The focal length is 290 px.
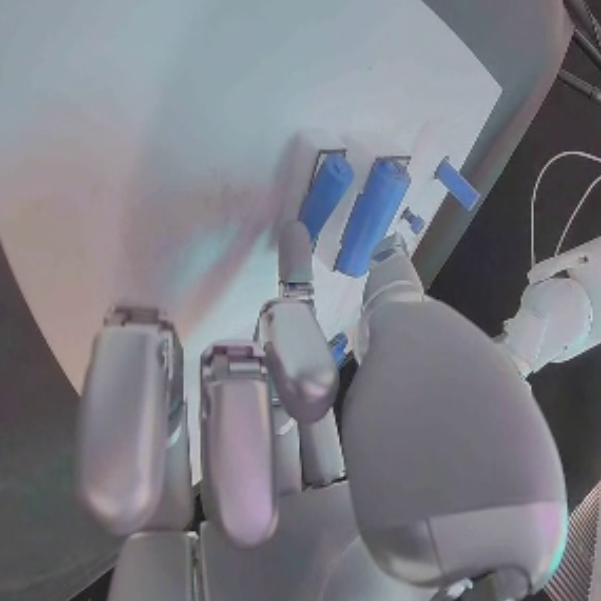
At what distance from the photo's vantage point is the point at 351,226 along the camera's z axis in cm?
15.8

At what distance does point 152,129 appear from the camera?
76 millimetres

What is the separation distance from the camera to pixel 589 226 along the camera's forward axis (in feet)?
1.46

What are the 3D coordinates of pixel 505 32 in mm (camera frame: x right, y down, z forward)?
(168, -194, 166)

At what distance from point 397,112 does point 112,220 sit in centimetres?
15.2

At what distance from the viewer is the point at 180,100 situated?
7.6 cm

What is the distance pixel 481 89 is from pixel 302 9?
223 mm

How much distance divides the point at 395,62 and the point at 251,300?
0.13 m

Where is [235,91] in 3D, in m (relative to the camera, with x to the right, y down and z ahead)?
(-0.023, -0.056, 0.087)

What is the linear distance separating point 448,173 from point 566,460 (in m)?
1.02

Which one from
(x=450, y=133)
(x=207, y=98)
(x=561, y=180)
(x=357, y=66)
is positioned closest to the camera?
(x=207, y=98)

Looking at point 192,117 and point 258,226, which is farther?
point 258,226

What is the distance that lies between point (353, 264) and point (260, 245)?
5.7 cm

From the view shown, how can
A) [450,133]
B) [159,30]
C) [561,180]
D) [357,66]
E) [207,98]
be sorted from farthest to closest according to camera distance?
[561,180], [450,133], [357,66], [207,98], [159,30]

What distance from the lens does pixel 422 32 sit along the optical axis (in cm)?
11.8

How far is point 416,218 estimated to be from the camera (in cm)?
23.0

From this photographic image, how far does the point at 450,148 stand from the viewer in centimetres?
23.6

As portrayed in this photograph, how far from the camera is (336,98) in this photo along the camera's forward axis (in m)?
0.12

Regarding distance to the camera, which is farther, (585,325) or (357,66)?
(585,325)

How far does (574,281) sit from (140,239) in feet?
1.36

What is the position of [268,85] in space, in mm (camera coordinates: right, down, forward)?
(-13, -62, 93)

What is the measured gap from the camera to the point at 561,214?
495mm
